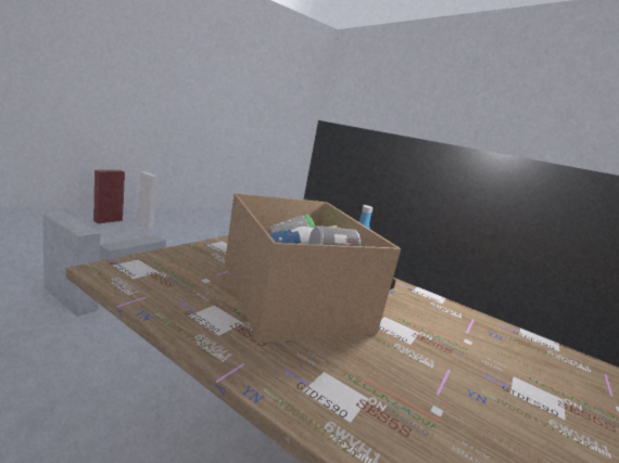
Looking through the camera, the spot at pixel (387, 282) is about 81.2 cm away.
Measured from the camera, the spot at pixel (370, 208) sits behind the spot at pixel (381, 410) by 50.7 cm.
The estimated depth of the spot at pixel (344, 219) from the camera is 101.6 cm.
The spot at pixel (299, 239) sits 90.7 cm from the camera.
